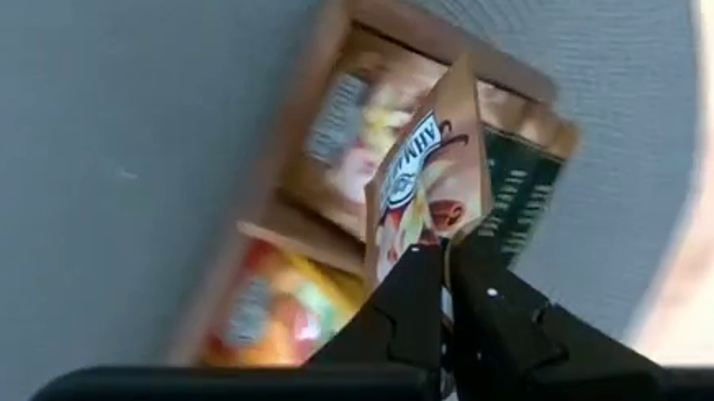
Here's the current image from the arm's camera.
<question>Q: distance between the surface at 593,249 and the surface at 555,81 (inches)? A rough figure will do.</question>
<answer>3</answer>
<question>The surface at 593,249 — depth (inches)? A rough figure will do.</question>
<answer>10</answer>
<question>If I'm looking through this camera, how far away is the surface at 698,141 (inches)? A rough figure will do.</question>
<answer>10</answer>
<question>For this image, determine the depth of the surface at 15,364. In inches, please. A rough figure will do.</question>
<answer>9</answer>
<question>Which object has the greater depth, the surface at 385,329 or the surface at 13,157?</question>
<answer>surface at 13,157</answer>
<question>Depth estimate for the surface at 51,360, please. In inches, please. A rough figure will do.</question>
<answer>9</answer>
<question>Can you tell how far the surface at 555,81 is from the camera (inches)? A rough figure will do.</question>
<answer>9</answer>
